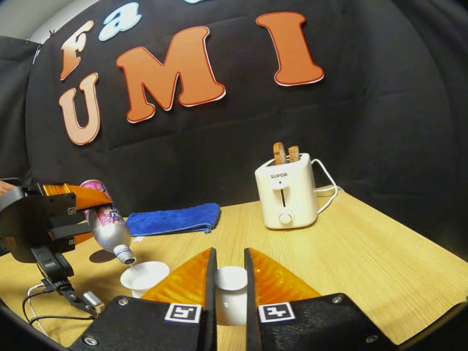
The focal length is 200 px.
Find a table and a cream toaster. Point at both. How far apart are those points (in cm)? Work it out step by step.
Table: at (378, 264), depth ≈ 18.9 cm
Cream toaster: at (285, 191), depth ≈ 38.6 cm
Difference in the image plane ≈ 14.0 cm
Depth difference = 38.6 − 18.9 = 19.7 cm
Distance = √(difference in the image plane² + depth difference²) = √(14.0² + 19.7²) = 24.2 cm
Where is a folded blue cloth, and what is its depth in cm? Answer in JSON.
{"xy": [173, 220], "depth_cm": 56.4}
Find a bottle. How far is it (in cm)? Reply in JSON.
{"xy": [110, 231], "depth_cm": 24.4}
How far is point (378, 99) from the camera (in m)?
0.461
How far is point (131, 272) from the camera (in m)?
0.231
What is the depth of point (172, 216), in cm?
60.2
